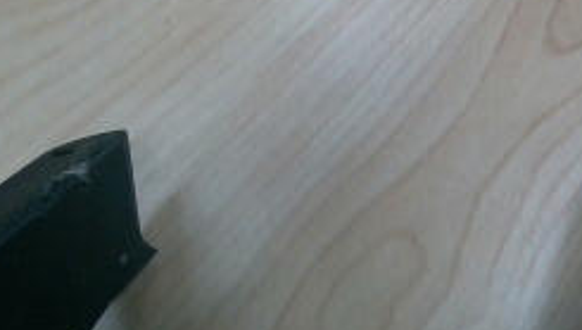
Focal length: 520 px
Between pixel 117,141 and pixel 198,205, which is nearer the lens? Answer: pixel 117,141
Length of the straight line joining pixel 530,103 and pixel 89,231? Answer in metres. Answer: around 0.089 metres
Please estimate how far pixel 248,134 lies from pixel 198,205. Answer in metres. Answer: around 0.018 metres
